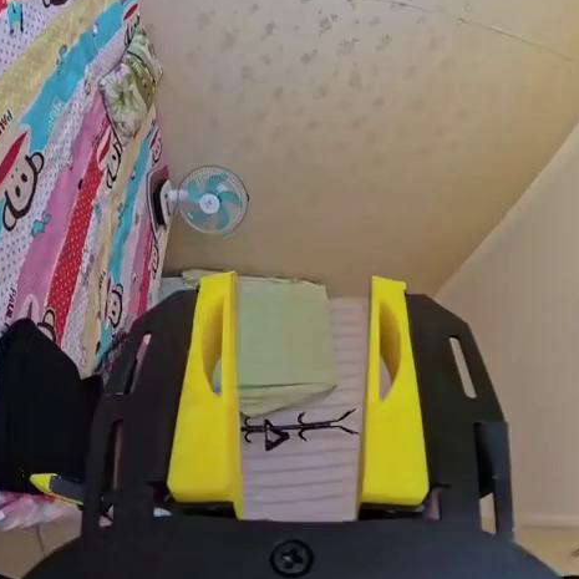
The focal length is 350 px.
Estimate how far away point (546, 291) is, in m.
2.323
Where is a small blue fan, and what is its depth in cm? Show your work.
Location: (211, 202)
Edges: (199, 231), (204, 167)
Span in pixels = √((204 − 199)² + (231 − 167)²) = 64 px
Actual span ≈ 36.4 cm
Distance = focal length × actual span ÷ span in pixels = 350 × 36.4 ÷ 64 = 199.1 cm
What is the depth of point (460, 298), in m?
3.442
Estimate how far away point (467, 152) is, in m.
2.152
